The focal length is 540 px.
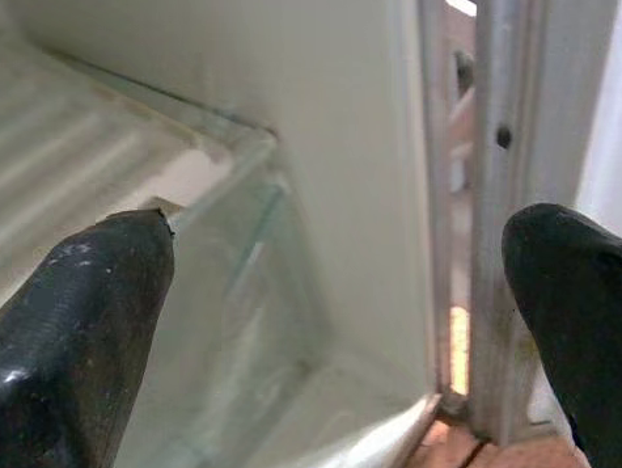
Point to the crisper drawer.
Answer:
(240, 321)

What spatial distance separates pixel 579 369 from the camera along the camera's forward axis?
0.263 ft

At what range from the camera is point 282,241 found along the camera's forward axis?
12.08 inches

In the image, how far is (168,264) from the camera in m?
0.099

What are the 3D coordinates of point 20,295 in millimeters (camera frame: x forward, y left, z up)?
(67, 37, -8)

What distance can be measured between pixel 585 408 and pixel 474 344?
224 millimetres

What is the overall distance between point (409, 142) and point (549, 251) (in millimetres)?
121

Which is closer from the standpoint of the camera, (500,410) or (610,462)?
(610,462)

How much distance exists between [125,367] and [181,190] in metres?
0.170

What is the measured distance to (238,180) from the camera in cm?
25.9

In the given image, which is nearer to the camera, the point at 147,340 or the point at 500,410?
the point at 147,340

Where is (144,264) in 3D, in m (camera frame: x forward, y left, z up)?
(0.083, 0.026, -0.005)

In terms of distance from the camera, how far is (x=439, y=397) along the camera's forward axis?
0.364 meters

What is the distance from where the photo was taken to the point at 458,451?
391mm

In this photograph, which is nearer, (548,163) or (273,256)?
(548,163)

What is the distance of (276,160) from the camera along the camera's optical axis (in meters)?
0.254

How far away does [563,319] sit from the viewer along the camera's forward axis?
3.30 inches

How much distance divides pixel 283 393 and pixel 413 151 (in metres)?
0.235
